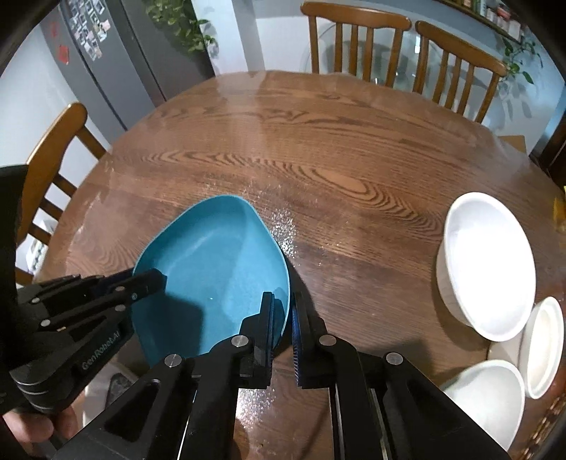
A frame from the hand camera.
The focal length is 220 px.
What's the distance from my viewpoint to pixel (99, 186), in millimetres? 268 millimetres
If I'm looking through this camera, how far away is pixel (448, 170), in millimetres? 201 millimetres
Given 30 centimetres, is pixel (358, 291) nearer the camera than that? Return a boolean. True
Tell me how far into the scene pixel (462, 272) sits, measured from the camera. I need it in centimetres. 15.1 centimetres
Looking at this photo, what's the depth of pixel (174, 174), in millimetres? 240 millimetres
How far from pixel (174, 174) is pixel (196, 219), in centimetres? 11.6 centimetres
